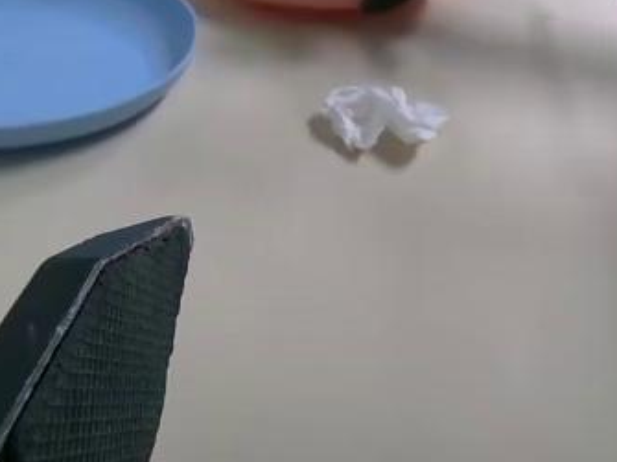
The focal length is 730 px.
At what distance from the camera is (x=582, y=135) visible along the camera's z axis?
391 mm

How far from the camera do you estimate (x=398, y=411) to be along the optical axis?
0.25m

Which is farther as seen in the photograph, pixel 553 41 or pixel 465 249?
pixel 553 41

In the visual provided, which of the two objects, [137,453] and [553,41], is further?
[553,41]

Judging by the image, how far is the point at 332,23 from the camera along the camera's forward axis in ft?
1.55

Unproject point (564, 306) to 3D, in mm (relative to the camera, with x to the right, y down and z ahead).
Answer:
(105, 32, 294)

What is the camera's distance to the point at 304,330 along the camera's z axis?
279 millimetres

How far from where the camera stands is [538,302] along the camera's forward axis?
295mm

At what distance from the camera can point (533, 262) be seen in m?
0.31

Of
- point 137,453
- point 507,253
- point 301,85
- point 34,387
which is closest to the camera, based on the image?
point 34,387

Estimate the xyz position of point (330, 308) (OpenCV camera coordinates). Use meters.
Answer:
(0.009, 0.030, 0.288)

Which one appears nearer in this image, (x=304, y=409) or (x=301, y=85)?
(x=304, y=409)

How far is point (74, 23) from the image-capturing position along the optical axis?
1.450 feet

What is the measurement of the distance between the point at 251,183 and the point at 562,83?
21.3 cm

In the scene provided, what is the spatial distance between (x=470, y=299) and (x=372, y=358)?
5.2cm

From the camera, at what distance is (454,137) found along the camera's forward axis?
382 millimetres

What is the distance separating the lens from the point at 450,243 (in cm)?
32.0

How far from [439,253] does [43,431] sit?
0.26 m

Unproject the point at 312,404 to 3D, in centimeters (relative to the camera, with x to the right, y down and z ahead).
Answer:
(0.2, 5.9, 25.4)

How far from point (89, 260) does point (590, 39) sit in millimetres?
475

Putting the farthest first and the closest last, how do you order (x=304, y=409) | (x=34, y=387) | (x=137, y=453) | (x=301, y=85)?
(x=301, y=85), (x=304, y=409), (x=137, y=453), (x=34, y=387)

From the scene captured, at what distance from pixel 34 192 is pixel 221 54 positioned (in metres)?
0.15

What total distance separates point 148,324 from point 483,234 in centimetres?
25.6
